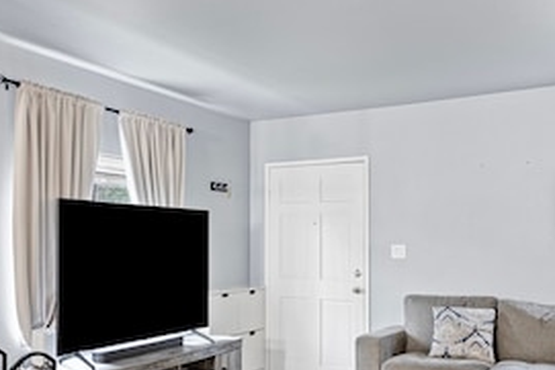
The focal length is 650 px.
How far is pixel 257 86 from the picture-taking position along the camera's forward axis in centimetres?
495

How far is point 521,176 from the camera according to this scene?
5228mm

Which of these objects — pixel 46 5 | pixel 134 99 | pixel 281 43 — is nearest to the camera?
pixel 46 5

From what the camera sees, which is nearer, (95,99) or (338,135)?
(95,99)

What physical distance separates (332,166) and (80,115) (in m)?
2.51

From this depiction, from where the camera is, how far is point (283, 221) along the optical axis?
19.9 ft

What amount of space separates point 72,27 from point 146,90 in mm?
1430

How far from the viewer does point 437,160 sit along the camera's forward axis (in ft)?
18.1

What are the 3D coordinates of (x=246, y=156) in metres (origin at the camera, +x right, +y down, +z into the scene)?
(-0.31, -0.26, 6.27)

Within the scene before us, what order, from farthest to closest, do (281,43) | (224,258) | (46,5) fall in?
1. (224,258)
2. (281,43)
3. (46,5)

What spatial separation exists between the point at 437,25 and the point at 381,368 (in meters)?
2.35

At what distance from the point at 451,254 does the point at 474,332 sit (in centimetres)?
80

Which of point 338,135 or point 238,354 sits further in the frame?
point 338,135

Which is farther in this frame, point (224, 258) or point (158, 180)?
point (224, 258)

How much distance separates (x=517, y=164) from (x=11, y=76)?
372 centimetres

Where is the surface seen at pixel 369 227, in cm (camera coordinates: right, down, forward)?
(77, 38, 570)

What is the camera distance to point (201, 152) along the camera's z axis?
5591 mm

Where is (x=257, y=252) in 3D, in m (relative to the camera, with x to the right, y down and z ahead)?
(-0.21, 0.65, 6.16)

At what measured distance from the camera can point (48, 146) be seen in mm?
3883

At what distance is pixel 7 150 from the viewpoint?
369 cm

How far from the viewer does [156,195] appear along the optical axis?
15.8 feet

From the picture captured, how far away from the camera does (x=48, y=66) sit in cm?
404

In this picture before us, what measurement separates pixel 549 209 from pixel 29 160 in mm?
3735
